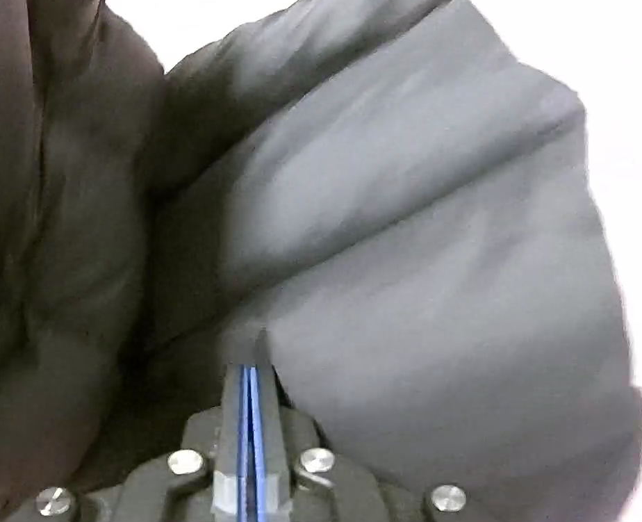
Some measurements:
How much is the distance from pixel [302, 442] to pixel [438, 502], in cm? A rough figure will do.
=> 4 cm
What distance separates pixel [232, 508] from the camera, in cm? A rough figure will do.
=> 7 cm
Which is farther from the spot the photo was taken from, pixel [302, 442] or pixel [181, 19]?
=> pixel [181, 19]
